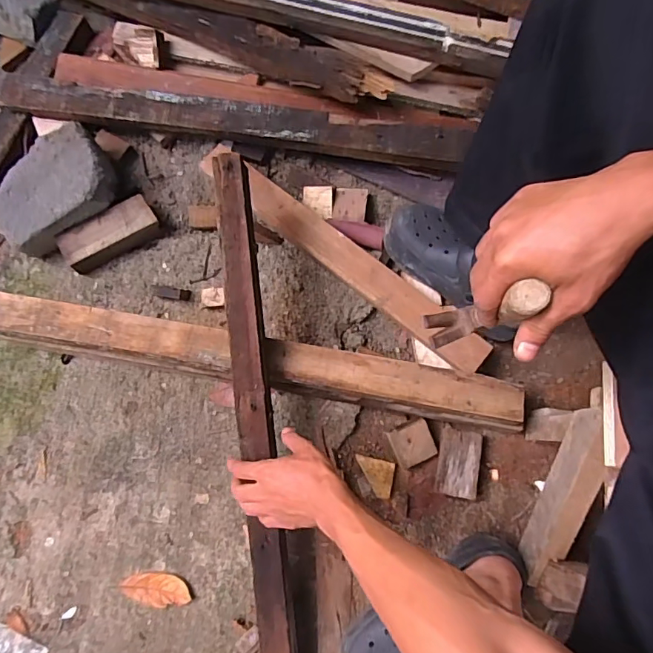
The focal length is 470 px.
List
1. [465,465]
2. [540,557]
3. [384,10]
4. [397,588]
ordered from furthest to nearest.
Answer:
[384,10] → [465,465] → [540,557] → [397,588]

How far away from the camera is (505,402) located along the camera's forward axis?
0.67m

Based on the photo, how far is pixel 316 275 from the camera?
2.608 ft

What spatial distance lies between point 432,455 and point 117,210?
2.092 ft

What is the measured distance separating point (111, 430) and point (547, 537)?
0.64 metres

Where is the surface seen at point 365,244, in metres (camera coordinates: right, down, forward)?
(0.064, -0.139, 0.795)

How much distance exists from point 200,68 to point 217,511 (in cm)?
75.8

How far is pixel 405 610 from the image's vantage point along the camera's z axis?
320 mm

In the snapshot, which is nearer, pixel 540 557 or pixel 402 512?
pixel 540 557

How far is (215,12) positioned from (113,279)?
18.96 inches

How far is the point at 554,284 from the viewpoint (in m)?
0.32

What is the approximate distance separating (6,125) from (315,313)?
24.71 inches

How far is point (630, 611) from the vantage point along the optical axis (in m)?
0.38

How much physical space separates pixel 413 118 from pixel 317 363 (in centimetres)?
46.0

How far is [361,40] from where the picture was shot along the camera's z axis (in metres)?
0.79

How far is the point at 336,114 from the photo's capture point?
792mm

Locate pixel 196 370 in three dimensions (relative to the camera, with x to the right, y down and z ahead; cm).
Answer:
(-19.7, 6.7, 71.2)

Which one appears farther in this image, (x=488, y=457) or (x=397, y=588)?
(x=488, y=457)

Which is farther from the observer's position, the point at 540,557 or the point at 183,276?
the point at 183,276

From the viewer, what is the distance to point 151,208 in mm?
814

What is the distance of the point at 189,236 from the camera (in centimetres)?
82.0

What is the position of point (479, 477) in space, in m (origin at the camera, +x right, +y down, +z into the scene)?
(0.237, 0.234, 0.728)

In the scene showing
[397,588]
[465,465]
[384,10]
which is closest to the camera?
[397,588]
